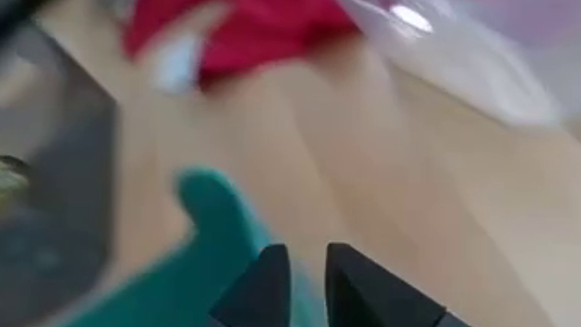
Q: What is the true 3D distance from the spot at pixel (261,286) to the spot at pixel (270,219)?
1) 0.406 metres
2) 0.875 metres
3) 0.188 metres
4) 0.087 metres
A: 3) 0.188 metres
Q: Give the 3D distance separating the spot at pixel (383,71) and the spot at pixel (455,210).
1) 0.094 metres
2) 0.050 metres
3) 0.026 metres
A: 1) 0.094 metres
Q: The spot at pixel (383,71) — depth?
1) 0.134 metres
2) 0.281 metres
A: 2) 0.281 metres
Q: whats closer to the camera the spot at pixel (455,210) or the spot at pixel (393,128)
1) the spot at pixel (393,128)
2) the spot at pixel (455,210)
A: 2) the spot at pixel (455,210)
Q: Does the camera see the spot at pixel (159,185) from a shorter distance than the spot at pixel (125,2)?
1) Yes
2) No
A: 1) Yes
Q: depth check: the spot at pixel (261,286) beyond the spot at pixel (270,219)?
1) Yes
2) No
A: 2) No
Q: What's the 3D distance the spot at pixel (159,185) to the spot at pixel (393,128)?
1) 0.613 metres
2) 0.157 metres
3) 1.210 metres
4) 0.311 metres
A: 2) 0.157 metres
